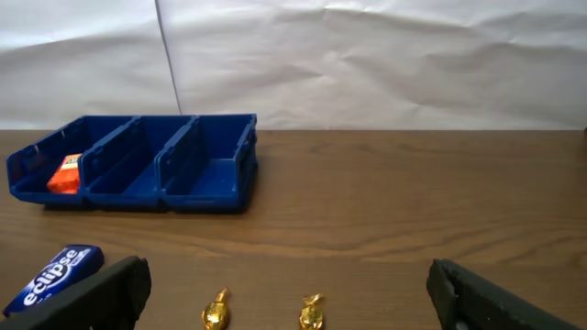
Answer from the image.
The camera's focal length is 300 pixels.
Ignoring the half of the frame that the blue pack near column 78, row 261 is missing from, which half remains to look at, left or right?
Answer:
Left.
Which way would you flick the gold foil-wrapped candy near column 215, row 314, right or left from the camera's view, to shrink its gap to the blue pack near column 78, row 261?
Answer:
Left.
